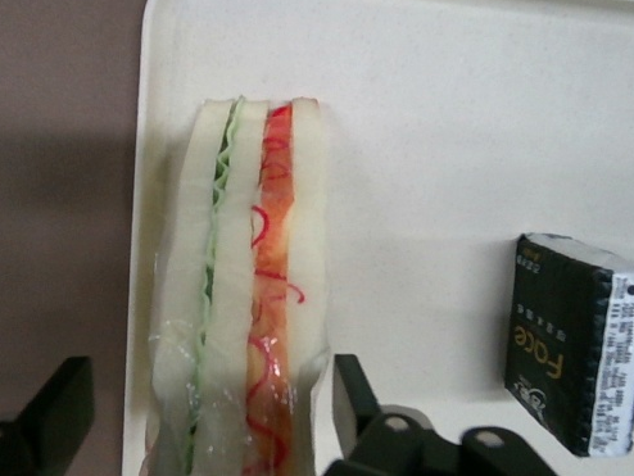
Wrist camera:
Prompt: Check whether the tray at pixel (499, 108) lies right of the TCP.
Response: yes

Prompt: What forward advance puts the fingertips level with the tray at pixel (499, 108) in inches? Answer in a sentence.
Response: The approach depth from the fingertips to the tray at pixel (499, 108) is about 2.8 inches.

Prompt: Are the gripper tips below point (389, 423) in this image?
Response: No.

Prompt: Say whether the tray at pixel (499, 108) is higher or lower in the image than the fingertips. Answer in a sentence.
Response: In the image, the tray at pixel (499, 108) appears higher than the fingertips.

